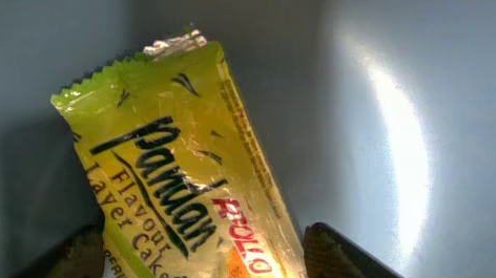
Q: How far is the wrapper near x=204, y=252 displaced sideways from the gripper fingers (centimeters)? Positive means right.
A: 0.2
